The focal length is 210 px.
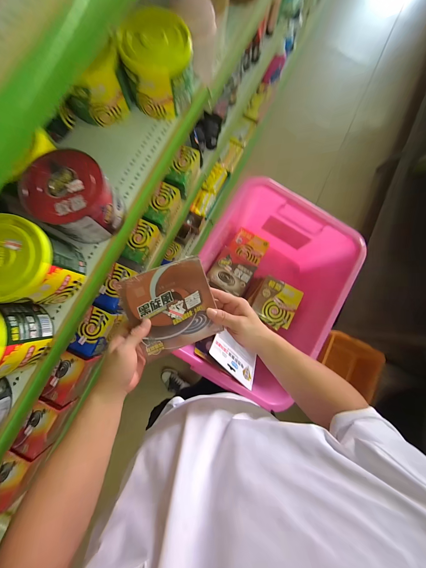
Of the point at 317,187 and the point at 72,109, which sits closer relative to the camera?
the point at 72,109

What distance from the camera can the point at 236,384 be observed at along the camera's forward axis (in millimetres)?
521

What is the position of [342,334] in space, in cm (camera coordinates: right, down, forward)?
(64.6, 24.9, 104.6)

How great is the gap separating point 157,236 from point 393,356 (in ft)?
4.30

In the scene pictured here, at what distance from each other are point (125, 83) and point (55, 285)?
43.5cm

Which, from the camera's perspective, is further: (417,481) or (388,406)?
(388,406)

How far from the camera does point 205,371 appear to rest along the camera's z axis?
1.736 ft

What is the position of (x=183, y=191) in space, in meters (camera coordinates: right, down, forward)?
(-0.101, -0.315, 0.716)

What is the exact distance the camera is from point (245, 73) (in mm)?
877

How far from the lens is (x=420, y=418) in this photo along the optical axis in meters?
0.99

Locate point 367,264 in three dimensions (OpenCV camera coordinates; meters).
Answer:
(0.923, -0.115, 1.254)

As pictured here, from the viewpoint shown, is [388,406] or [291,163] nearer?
[388,406]

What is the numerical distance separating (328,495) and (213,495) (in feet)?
0.35

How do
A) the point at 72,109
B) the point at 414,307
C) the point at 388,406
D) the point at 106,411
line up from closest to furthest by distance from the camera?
the point at 106,411, the point at 72,109, the point at 414,307, the point at 388,406

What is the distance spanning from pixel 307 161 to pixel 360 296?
3.495 feet

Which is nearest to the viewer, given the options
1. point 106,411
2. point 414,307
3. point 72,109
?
point 106,411

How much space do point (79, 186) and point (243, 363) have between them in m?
0.53

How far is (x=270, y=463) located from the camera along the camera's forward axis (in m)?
0.23

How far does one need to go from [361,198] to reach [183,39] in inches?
50.50

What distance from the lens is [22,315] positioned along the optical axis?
355 mm

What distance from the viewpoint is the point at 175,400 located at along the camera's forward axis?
497mm

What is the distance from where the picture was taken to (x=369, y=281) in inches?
48.59

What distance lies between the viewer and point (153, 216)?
26.55 inches
